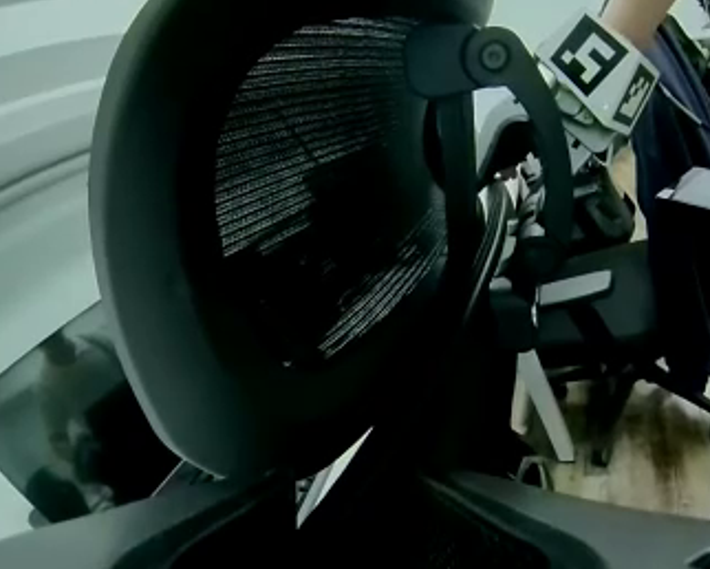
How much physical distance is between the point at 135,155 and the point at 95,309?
657mm

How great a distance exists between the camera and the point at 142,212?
0.233 ft

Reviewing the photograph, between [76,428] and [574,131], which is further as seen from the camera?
[76,428]

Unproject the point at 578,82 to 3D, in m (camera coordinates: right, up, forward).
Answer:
(0.189, 0.173, 0.231)

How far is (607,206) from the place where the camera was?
1.079 metres

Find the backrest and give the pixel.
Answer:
(294, 188)

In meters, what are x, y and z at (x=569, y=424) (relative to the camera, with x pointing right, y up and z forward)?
(0.788, -0.500, 1.034)

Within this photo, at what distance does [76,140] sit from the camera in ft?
2.756

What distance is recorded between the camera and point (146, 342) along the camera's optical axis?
2.99 inches

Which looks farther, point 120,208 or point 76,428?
point 76,428

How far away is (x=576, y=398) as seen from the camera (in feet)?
3.611

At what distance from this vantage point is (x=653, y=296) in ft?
1.948

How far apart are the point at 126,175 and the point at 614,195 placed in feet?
4.986

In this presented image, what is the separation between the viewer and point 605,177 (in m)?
1.117

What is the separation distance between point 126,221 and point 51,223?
3.773 feet

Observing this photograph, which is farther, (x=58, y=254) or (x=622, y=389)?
(x=622, y=389)

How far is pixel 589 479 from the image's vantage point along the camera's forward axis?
2.698ft

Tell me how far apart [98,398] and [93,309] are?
170 mm
